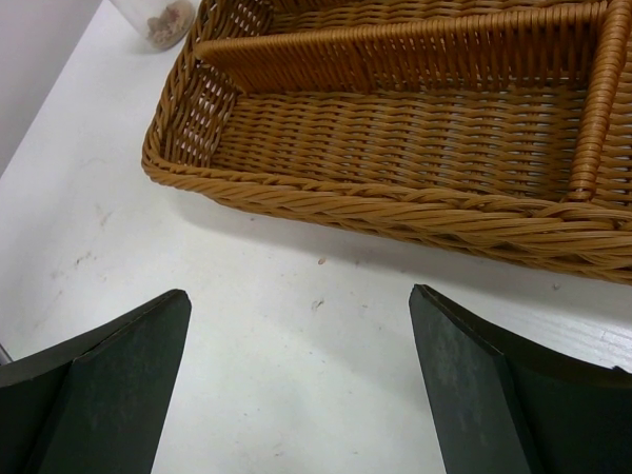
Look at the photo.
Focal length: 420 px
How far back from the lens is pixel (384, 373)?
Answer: 21.9 cm
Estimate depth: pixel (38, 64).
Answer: 60.5 cm
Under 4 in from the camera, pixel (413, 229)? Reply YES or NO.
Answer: NO
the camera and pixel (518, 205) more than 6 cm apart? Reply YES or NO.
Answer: YES
